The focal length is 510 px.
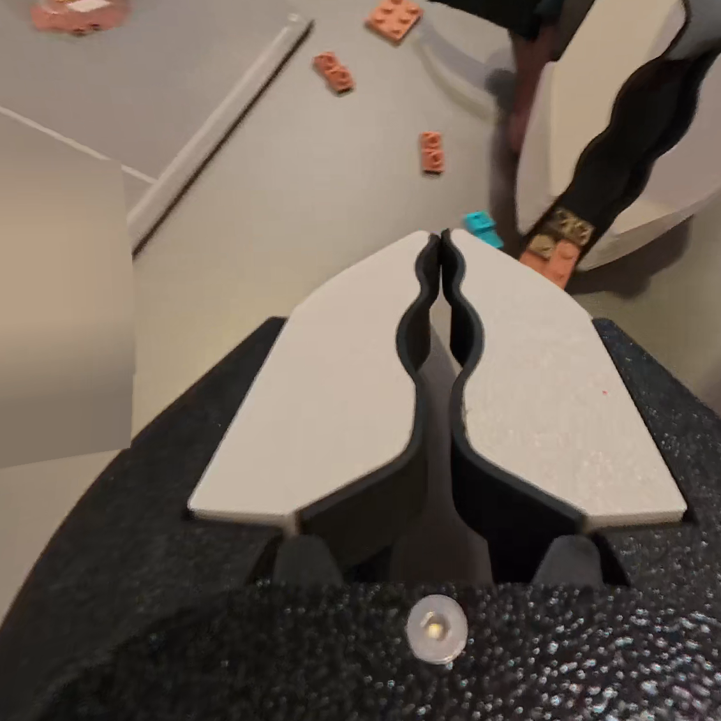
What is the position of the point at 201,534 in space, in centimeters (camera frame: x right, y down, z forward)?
(-1.8, 1.9, 6.9)

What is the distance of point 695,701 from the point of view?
0.045 meters

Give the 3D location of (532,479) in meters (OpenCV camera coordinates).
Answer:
(0.023, 0.015, 0.067)

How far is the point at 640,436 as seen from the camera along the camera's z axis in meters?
0.070

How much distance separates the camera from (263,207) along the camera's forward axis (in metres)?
0.169

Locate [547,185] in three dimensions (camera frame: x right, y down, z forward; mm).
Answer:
(61, -57, 152)

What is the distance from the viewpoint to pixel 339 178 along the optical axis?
176 millimetres

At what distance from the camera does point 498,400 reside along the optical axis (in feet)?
0.255

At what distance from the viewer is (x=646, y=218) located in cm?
14.8

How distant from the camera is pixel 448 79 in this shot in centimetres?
19.7

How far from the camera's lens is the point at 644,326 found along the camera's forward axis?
18.3 cm

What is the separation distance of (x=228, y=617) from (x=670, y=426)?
0.197 ft

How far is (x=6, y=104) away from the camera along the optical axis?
160mm
